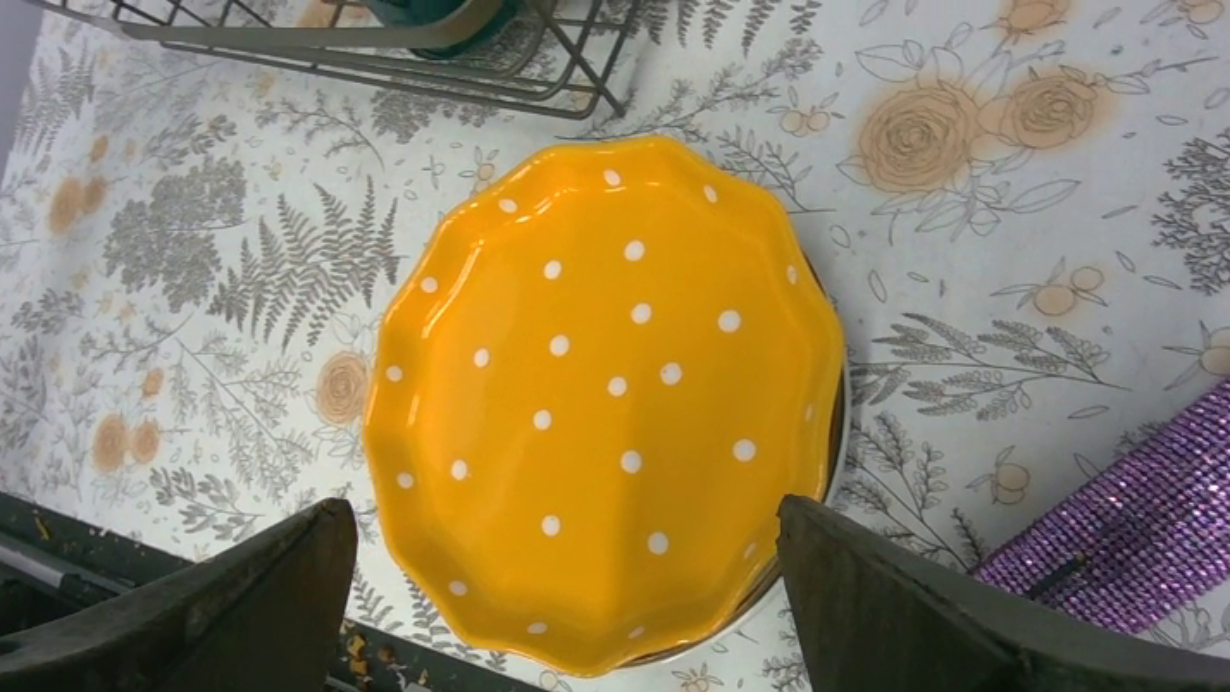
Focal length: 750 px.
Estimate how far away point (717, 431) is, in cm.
25.5
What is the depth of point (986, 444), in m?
0.246
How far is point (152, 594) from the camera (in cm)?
9.5
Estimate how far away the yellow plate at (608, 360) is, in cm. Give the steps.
Physical size: about 19.1 cm
Opposite edges: (462, 638), (739, 181)
Apparent size = sqrt((739 - 462)^2 + (638 - 181)^2) = 534 px
Distance from the camera = focal length * physical size / apparent size = 750 * 19.1 / 534 = 26.8 cm
